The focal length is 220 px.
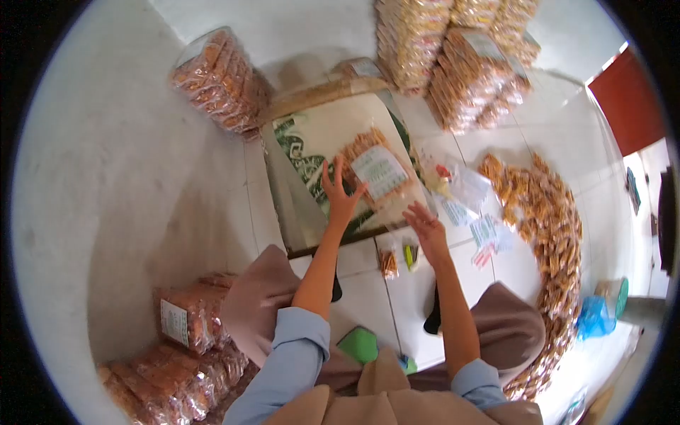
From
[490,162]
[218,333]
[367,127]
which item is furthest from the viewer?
[490,162]

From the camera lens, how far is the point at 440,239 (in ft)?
1.358

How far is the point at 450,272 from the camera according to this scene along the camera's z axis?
371 millimetres

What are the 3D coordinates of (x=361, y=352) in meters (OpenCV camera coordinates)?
(0.049, 0.348, 0.500)

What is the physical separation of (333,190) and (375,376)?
16.04 inches

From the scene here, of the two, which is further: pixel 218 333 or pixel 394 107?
pixel 394 107

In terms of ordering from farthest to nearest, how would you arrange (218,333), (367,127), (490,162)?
(490,162), (367,127), (218,333)

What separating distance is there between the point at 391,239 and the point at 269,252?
382 mm

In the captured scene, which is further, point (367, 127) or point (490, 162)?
point (490, 162)

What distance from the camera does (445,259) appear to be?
38.7 cm

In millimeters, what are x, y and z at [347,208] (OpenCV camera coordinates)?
(9, -25, 444)

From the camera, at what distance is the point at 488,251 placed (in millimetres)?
643

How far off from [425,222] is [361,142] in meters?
0.235

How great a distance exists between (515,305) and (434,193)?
1.459 feet

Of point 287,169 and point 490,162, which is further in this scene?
point 490,162

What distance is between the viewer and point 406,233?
0.668 m

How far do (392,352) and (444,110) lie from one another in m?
0.745

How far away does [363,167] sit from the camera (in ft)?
1.560

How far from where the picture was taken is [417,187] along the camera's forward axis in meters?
0.499

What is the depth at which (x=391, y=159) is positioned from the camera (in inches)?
18.35

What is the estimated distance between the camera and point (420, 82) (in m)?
0.639

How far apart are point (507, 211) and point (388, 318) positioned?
0.580 m

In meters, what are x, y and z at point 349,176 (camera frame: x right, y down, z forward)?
(0.014, -0.104, 0.501)
